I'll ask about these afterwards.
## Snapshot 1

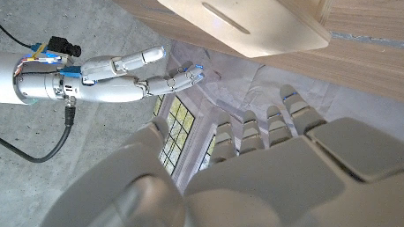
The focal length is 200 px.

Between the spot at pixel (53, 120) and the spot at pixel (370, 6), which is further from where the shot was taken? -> spot at pixel (53, 120)
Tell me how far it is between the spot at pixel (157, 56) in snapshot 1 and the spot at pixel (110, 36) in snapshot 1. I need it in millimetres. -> 729
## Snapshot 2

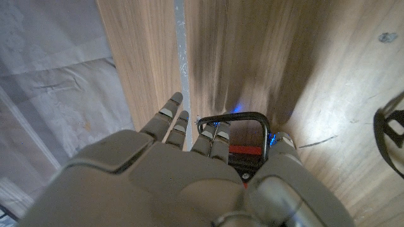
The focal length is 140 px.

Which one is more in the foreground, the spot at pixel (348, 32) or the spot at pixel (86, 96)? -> spot at pixel (348, 32)
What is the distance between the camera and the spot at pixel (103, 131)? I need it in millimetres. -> 415
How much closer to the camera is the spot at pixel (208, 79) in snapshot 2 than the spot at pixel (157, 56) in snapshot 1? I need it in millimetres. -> 78
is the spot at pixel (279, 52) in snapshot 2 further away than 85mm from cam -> yep
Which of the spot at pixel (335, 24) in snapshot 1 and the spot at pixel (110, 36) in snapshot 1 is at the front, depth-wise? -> spot at pixel (335, 24) in snapshot 1
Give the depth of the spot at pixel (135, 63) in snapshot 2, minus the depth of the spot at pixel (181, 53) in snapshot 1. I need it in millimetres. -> -642
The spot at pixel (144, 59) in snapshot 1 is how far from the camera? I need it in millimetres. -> 289
